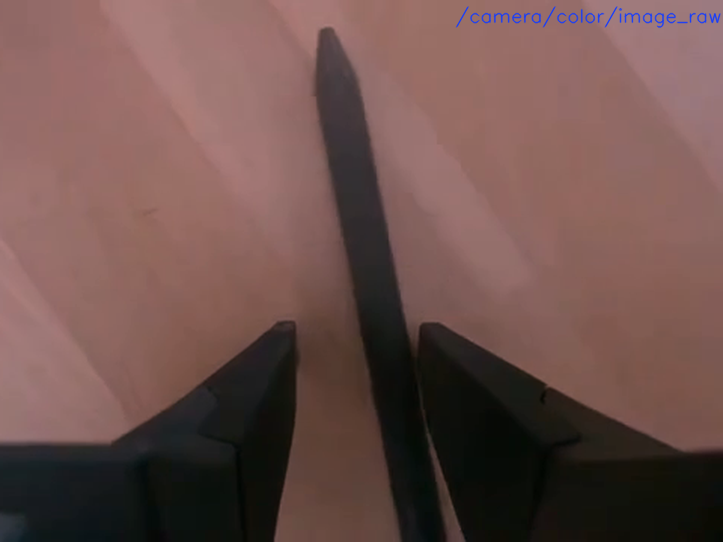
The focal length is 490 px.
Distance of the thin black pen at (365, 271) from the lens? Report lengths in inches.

Approximately 4.1 inches.

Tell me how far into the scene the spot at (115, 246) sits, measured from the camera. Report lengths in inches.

Approximately 3.9 inches.

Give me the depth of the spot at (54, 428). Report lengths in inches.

Approximately 3.8 inches.

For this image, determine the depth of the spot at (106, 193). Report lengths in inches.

Approximately 3.9 inches.

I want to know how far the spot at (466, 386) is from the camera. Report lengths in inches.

Approximately 3.2 inches.

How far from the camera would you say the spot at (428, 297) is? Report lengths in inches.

Approximately 4.2 inches.

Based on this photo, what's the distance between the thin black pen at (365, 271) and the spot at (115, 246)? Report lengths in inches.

Approximately 2.1 inches.

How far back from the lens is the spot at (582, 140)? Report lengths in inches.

Approximately 4.4 inches.

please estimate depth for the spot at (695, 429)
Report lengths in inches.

Approximately 4.5 inches.

